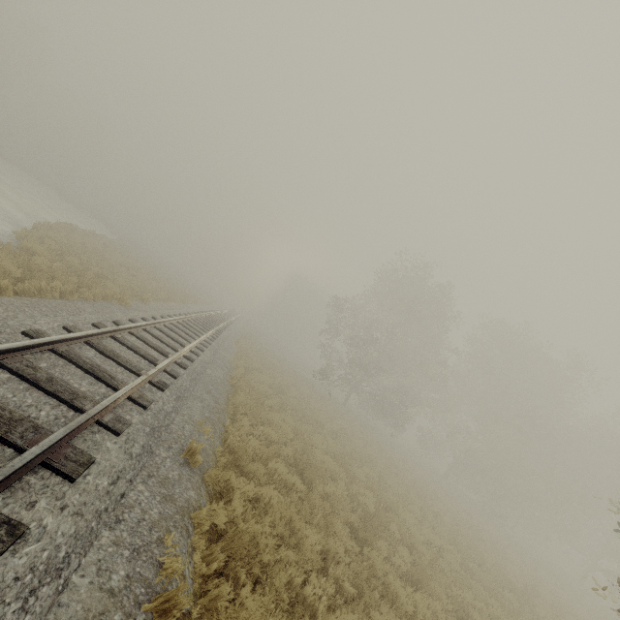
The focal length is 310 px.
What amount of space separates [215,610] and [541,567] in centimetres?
2902

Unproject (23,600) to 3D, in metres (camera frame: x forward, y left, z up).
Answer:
(2.34, 2.16, -2.19)

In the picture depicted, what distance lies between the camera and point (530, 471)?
1116 inches

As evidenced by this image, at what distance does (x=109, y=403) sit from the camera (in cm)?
483

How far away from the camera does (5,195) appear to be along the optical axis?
21.4 meters

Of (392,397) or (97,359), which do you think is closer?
(97,359)

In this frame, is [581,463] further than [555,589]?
Yes

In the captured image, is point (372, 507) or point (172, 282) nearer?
point (372, 507)

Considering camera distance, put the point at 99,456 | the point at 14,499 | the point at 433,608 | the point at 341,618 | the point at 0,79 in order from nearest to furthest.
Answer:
the point at 14,499, the point at 99,456, the point at 341,618, the point at 433,608, the point at 0,79

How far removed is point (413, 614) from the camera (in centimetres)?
616

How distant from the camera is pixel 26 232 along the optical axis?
45.2 feet

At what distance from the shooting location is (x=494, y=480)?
28844 mm

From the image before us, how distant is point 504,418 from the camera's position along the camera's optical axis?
28.7 m

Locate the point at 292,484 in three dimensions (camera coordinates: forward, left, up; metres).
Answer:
(7.81, 0.45, -4.40)

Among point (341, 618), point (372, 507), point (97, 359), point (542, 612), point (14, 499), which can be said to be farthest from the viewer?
point (542, 612)

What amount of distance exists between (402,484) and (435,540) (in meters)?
4.97

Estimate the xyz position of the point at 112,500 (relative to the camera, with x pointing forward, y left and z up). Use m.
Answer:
(3.71, 2.36, -2.28)
